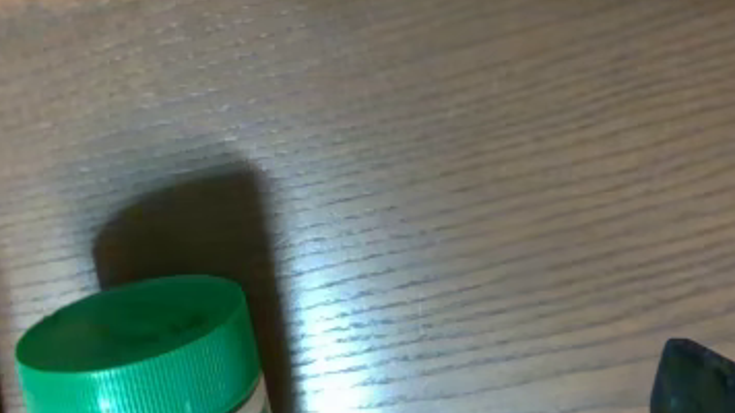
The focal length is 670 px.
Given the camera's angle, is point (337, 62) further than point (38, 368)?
Yes

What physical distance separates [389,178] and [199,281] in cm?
6.8

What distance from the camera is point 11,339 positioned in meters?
0.224

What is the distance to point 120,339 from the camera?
16.9cm

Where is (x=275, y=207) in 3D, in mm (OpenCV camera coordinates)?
(-30, 0, 216)

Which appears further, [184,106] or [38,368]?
[184,106]

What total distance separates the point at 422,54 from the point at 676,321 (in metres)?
0.119

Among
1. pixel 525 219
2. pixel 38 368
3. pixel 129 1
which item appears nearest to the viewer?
pixel 38 368

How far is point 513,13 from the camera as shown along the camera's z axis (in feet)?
0.668

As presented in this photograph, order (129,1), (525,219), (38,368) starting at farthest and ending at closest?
1. (525,219)
2. (129,1)
3. (38,368)

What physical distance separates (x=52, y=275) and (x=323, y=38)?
0.397 ft

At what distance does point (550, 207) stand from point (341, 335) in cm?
7.9

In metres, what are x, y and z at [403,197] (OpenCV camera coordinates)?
(0.011, -0.003, 0.216)

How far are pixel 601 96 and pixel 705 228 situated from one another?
0.054 metres

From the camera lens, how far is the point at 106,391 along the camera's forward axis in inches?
6.12

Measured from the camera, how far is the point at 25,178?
0.211m

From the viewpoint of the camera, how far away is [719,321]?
0.751 ft

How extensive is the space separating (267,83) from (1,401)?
148mm

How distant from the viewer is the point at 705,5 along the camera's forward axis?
0.673 feet

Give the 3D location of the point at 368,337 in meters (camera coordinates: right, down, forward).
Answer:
(0.000, 0.043, 0.228)

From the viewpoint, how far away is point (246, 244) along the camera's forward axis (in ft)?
0.718

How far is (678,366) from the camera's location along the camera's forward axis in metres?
0.095
